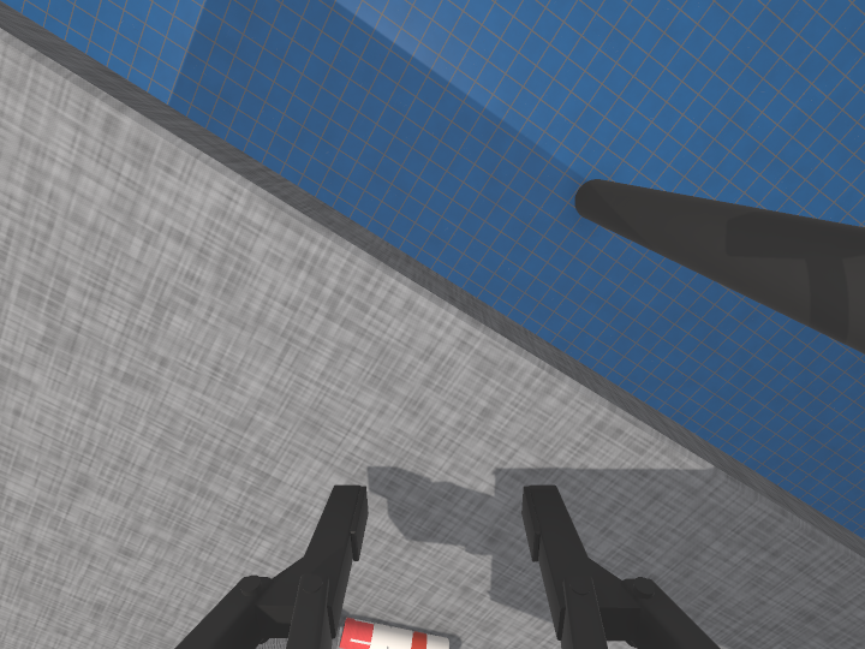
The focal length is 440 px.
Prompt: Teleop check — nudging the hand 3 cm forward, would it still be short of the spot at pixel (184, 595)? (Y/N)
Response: N

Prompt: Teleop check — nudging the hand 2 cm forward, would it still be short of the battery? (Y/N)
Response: N

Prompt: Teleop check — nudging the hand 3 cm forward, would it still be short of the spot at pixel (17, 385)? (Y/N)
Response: N

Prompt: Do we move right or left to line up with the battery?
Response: Left, no doubt.

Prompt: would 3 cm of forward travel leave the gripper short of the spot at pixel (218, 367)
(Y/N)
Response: N

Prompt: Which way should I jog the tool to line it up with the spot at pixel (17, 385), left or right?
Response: The spot at pixel (17, 385)? left.

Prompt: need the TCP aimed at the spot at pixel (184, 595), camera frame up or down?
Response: Down, in the image.

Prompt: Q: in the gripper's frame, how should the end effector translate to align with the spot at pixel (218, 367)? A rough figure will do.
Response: Jog 7 cm left and 4 cm up.

